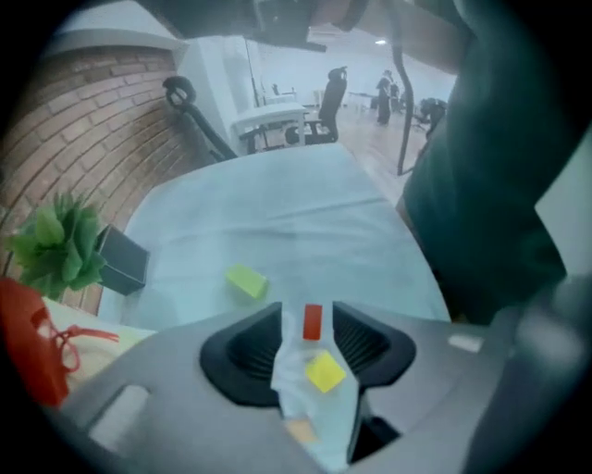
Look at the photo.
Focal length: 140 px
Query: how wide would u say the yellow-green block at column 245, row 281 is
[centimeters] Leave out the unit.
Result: 3.3
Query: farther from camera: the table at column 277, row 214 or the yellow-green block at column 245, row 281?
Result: table
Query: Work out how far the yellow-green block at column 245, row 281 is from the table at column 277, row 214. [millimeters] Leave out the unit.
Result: 139
